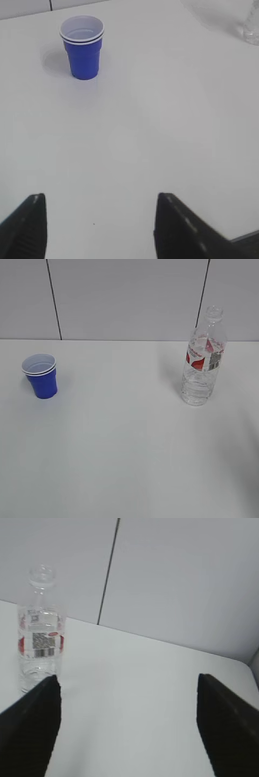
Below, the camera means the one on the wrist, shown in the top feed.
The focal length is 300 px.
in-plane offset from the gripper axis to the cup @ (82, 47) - Left by 2 cm, up by 3 cm.
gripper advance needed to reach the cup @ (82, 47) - 39 cm.
